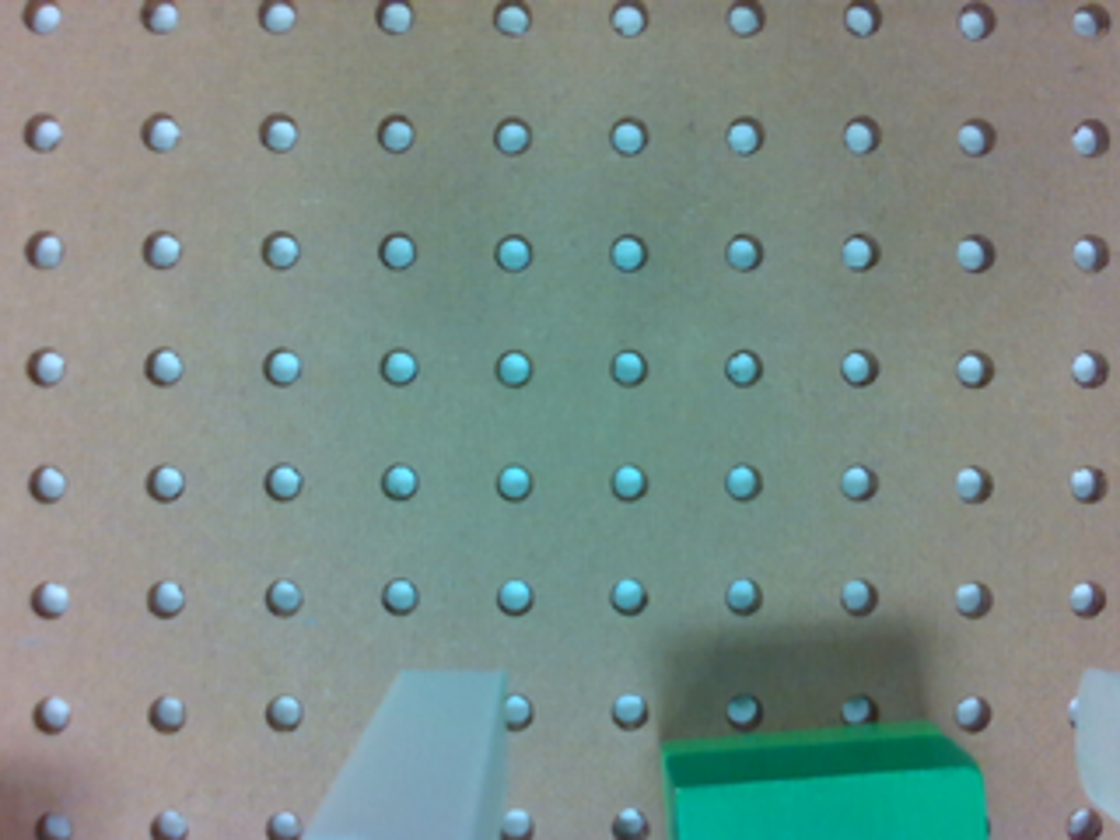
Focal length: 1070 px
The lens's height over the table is 23 centimeters.
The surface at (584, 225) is 0 centimeters above the table.
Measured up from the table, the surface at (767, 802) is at 3 centimeters.
